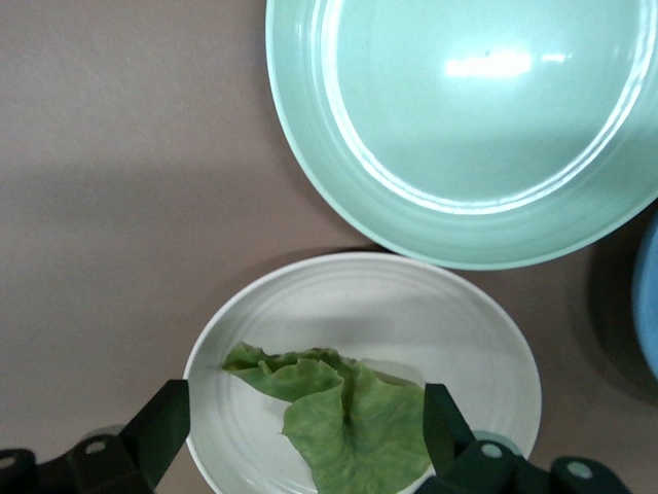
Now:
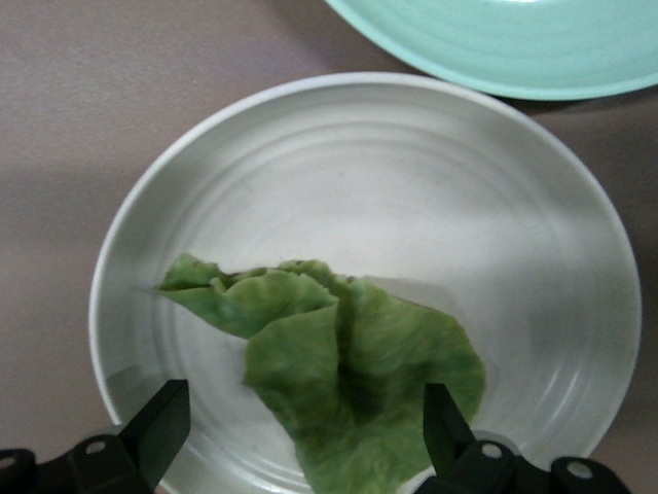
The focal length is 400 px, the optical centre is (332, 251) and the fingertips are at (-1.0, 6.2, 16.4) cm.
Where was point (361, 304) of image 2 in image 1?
[359, 379]
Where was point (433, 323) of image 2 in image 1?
[406, 393]
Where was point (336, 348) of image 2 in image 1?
[342, 408]
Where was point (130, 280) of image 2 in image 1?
[205, 362]
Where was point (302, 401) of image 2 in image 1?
[319, 445]
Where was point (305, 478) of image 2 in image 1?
out of view
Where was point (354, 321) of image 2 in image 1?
[354, 391]
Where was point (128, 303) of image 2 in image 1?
[201, 375]
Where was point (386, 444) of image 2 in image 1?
[375, 472]
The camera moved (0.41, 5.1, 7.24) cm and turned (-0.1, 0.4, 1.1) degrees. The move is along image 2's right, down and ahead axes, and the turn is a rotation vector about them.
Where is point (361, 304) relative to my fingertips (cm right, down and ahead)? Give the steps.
In image 1: (359, 379)
Lens distortion: small
With the camera's turn undone = (359, 379) rotated by (0.1, -0.4, -1.1) degrees = (359, 378)
Shift in y = 378 - 304 = 74 px
Pixels from centre = 378 - 251 = 127 px
Depth = (focal length * move down - pixels from centre * move ahead) / shift = (400 * 5.1 - 127 * 7.24) / 74 = (2040 - 919.48) / 74 = 1120.52 / 74 = 15.1 cm
Right of the camera = (x - centre x) * depth / focal length = (361 - 332) * 15.1 / 400 = 1.1 cm
Down from the camera = (y - centre y) * depth / focal length = (304 - 251) * 15.1 / 400 = 2.0 cm
From the fingertips = (right, down, depth) - fingertips = (1.1, 2.0, 15.1) - (-1.0, 6.2, 16.4) = (2.1, -4.2, -1.3) cm
Between the fingers? no
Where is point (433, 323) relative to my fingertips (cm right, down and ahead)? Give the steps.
In image 1: (406, 393)
Lens distortion: small
With the camera's turn undone = (406, 393) rotated by (0.1, -0.4, -1.1) degrees = (406, 391)
Shift in y = 391 - 323 = 68 px
Pixels from centre = 391 - 251 = 140 px
Depth = (focal length * move down - pixels from centre * move ahead) / shift = (400 * 5.1 - 140 * 7.24) / 68 = (2040 - 1013.6) / 68 = 1026.4 / 68 = 15.1 cm
Right of the camera = (x - centre x) * depth / focal length = (433 - 332) * 15.1 / 400 = 3.8 cm
Down from the camera = (y - centre y) * depth / focal length = (323 - 251) * 15.1 / 400 = 2.7 cm
From the fingertips = (right, down, depth) - fingertips = (3.8, 2.7, 15.1) - (-1.0, 6.2, 16.4) = (4.8, -3.5, -1.3) cm
Between the fingers? no
